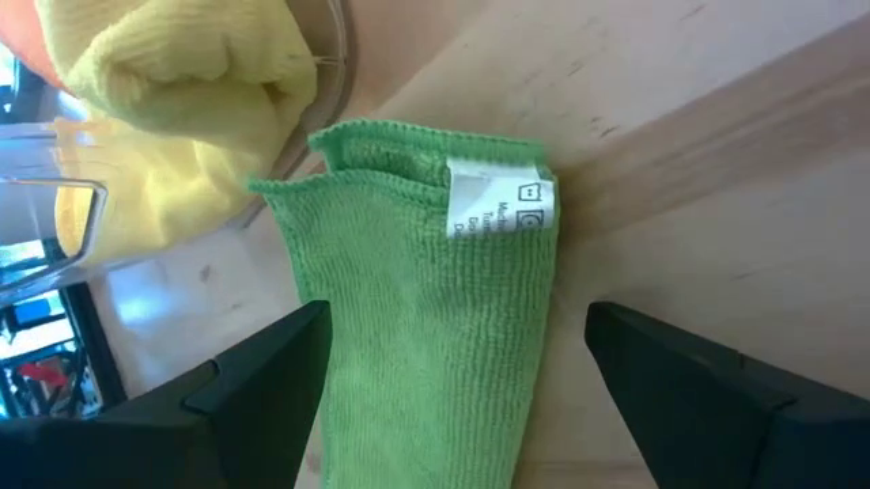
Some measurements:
Should the gripper go up or down in the onboard camera view so it's aimed squarely at the white care label at [496, 201]?
Answer: Up.
Lateral shift needed to align the end effector with the white care label at [496, 201]?
Answer: 0.4 cm right.
distance camera the white care label at [496, 201]
Answer: About 9.9 cm.
